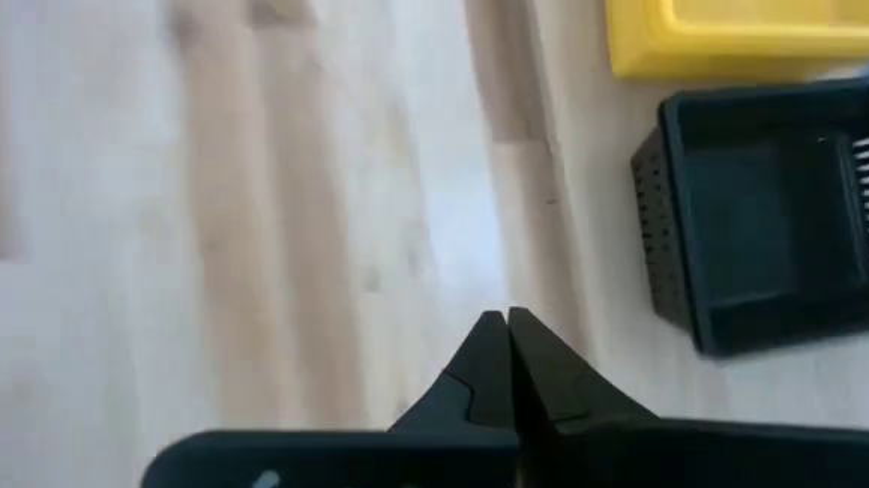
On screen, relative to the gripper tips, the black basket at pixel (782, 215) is higher.
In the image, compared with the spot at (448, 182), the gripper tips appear lower.
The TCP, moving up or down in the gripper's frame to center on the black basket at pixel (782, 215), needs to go 2cm down.
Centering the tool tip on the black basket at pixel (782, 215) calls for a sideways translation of 18cm right.
